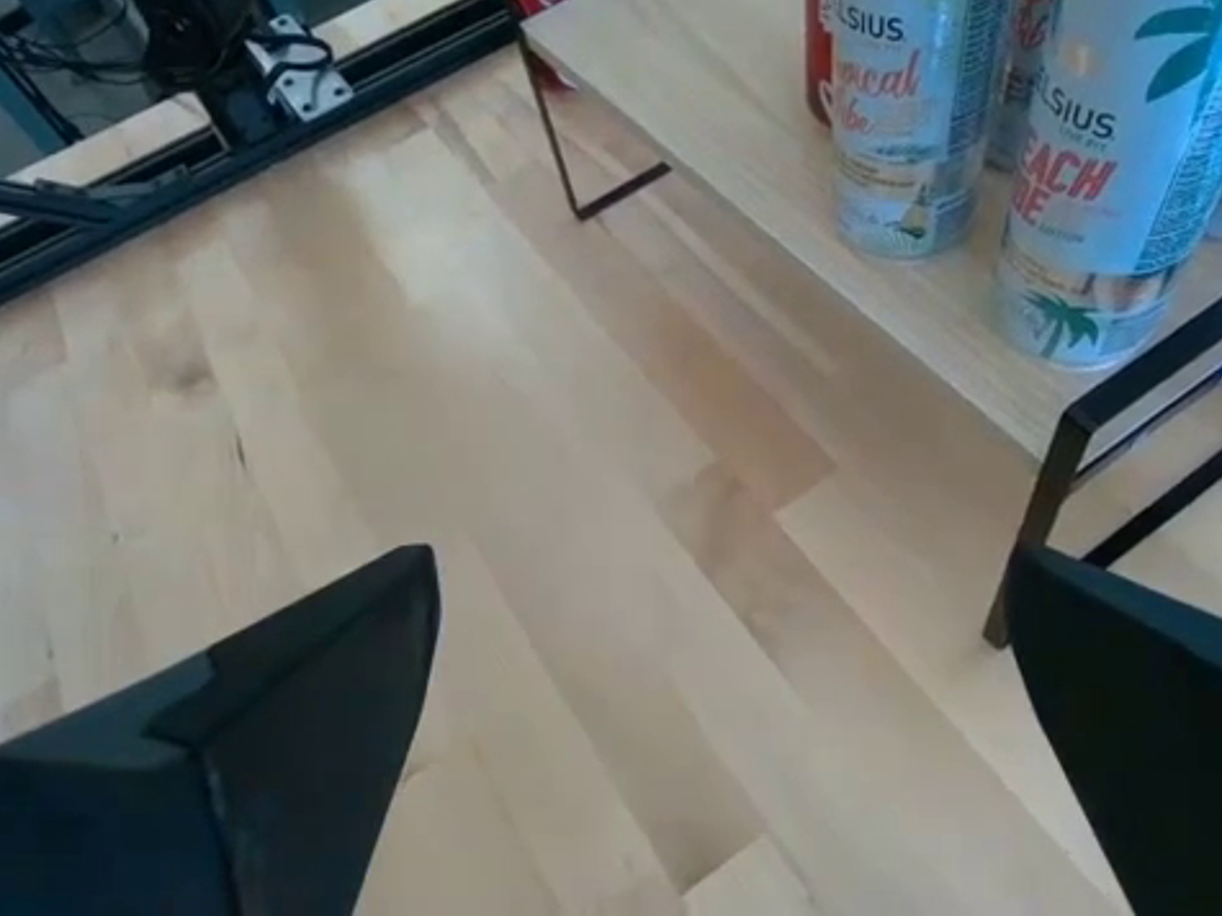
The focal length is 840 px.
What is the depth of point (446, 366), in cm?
54.9
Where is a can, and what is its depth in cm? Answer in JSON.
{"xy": [1164, 57], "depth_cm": 19.6}
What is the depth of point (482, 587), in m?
0.454
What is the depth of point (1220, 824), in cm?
7.5
